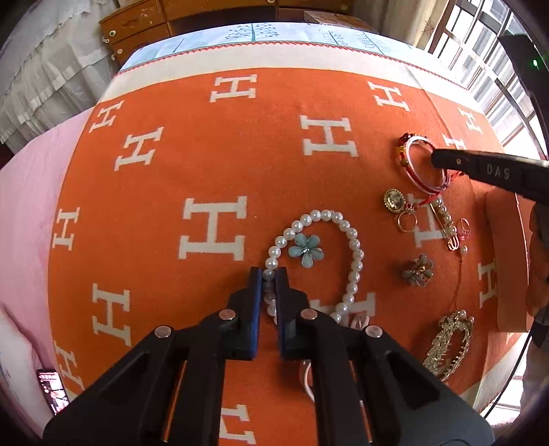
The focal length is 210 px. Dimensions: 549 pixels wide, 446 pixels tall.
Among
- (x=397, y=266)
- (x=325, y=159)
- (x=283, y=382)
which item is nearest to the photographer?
(x=283, y=382)

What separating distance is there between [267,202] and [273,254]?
0.119ft

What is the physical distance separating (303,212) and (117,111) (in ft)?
0.836

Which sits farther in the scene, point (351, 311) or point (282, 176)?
point (282, 176)

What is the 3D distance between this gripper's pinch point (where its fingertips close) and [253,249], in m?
0.017

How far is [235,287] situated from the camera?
0.418 ft

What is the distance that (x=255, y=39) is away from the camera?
9.18 inches

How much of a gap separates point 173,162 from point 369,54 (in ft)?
1.023

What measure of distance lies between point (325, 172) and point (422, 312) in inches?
5.29

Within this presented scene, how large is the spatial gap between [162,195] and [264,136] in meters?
0.094

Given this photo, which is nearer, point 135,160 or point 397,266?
point 397,266

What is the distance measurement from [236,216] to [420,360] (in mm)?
184

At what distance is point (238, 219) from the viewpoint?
142mm

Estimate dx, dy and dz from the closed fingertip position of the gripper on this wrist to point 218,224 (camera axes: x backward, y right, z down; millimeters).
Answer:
(-10, -34, -28)

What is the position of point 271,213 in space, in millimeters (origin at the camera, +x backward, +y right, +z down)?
(-143, 2, -1)

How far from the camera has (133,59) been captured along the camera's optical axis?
0.245m

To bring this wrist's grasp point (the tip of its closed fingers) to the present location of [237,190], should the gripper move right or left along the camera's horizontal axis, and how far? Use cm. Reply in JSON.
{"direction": "left", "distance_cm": 2.2}

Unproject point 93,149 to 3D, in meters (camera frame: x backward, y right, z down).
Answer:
(-0.171, -0.202, -0.076)

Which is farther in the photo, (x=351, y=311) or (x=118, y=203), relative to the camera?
(x=118, y=203)

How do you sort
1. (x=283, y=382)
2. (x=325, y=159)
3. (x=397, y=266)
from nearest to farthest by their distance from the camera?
(x=283, y=382) < (x=397, y=266) < (x=325, y=159)

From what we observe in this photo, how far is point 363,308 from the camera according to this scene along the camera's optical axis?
12.0 centimetres

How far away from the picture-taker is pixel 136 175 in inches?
6.14

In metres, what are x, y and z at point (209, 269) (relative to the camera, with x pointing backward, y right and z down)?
(-0.131, -0.039, 0.036)

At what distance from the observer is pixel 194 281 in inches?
5.05

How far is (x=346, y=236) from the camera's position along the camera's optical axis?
136mm

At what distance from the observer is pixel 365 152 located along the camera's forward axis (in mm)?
159

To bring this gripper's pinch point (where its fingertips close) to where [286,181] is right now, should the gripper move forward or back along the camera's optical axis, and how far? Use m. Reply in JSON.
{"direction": "forward", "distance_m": 0.020}
